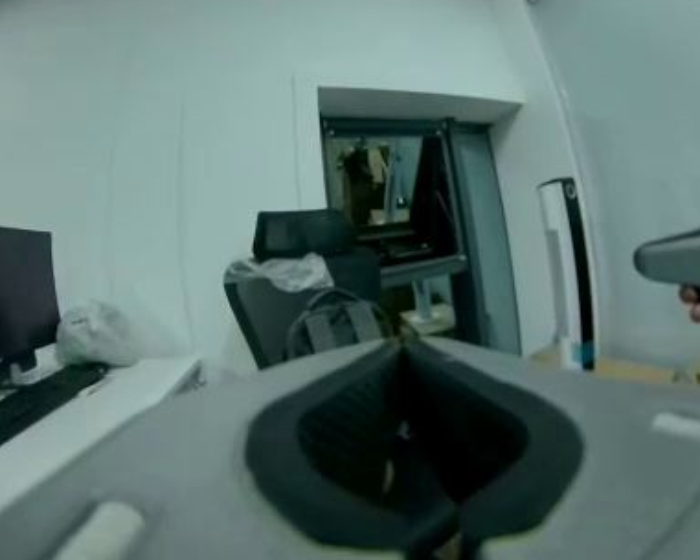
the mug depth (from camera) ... Not in this picture
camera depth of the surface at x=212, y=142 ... 103.8cm
